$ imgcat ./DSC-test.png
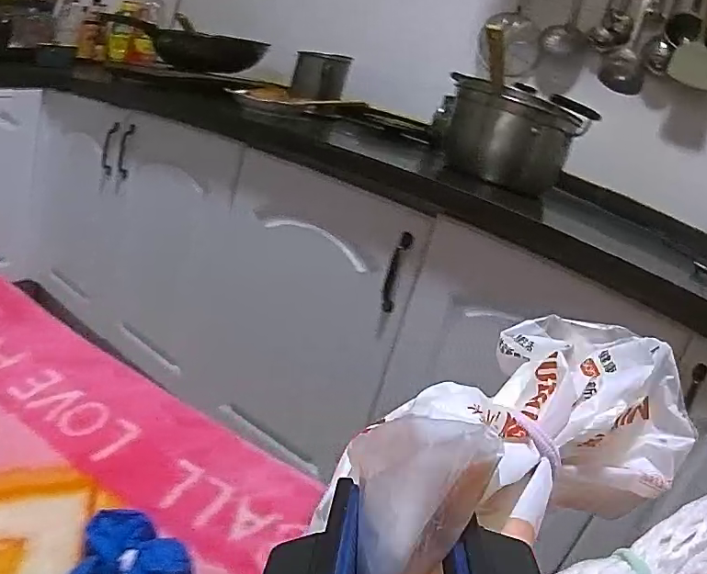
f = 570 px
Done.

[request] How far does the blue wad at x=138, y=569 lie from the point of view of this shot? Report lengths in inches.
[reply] 10.6in.
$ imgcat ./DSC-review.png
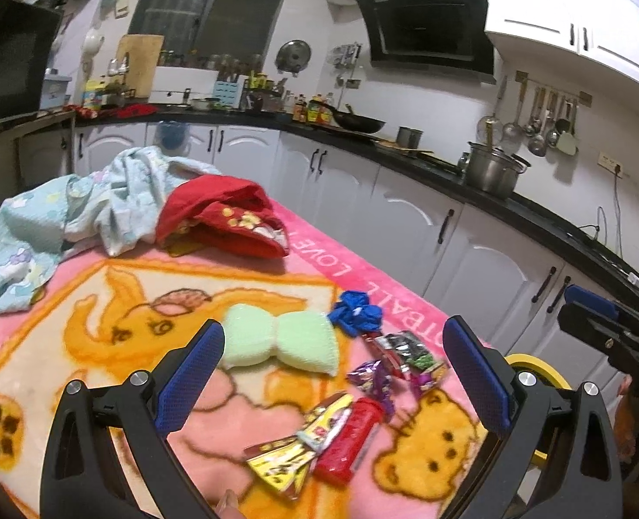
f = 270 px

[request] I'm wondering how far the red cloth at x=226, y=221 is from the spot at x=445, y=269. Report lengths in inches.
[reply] 30.0in.
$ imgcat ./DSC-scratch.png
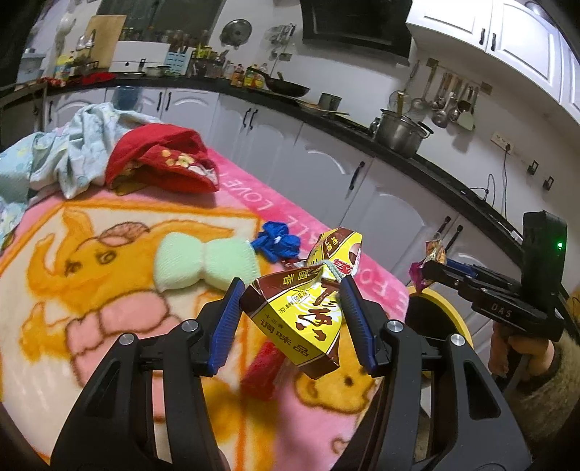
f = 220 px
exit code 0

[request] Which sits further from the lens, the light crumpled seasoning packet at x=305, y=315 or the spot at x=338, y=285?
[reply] The spot at x=338, y=285.
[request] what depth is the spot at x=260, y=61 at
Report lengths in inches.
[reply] 67.7in.
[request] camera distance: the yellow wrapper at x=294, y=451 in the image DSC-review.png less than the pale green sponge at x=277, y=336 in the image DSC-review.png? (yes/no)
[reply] Yes.
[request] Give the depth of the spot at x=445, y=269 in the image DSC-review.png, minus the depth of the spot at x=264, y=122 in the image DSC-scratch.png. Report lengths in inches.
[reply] -10.9in.
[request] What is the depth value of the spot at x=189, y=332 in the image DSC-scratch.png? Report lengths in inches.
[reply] 2.8in.
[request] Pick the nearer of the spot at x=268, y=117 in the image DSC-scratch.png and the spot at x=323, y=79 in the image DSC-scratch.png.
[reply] The spot at x=268, y=117 in the image DSC-scratch.png.
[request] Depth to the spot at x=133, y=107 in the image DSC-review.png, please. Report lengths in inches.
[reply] 37.5in.
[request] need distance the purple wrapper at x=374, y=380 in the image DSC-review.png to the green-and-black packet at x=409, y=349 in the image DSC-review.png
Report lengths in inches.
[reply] 3.7in.
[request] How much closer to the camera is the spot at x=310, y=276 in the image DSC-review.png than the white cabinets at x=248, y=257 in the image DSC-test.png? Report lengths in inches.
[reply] 22.8in.
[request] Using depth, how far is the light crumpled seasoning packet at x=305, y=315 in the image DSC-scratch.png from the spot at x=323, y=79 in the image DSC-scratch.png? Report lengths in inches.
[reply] 69.6in.
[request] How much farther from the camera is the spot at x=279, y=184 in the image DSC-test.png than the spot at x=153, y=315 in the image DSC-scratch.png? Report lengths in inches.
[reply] 30.3in.
